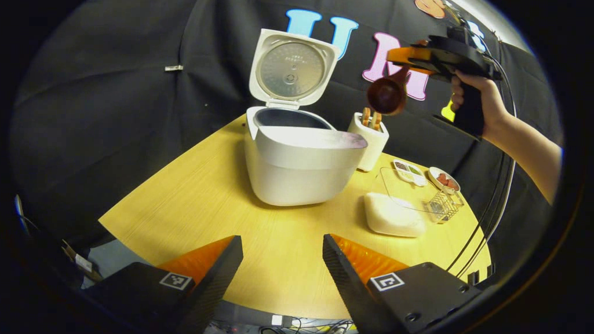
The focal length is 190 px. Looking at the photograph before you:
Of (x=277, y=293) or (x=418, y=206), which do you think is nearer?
(x=277, y=293)

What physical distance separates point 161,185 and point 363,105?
83.8 cm

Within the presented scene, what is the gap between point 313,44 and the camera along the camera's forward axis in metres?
0.403

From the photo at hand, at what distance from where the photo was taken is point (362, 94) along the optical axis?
744 mm

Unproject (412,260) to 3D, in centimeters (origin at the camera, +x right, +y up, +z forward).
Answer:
(28.1, -25.6, 32.7)

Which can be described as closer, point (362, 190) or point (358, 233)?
point (358, 233)

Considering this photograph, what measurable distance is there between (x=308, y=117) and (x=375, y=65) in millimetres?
496

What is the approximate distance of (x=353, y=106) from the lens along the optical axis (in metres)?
0.780

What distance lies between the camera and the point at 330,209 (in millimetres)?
435

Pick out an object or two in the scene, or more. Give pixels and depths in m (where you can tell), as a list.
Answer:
- white lidded box [392,215]: 0.375 m
- wooden spoon [387,94]
- chopstick holder [369,139]
- yellow tabletop [210,203]: 0.360 m
- small divided tray [410,171]: 0.694 m
- wire rack [444,206]

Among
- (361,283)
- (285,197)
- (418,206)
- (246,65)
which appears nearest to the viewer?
(361,283)

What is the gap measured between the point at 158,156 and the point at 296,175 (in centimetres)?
83.6

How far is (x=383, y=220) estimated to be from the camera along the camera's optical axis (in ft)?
1.216

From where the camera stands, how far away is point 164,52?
51.7cm

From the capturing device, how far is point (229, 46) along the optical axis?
63.7 centimetres

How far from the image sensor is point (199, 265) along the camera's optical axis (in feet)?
0.295

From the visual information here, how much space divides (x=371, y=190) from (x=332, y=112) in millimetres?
451

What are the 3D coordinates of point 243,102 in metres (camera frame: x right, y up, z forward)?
(-0.250, 0.349, 0.803)
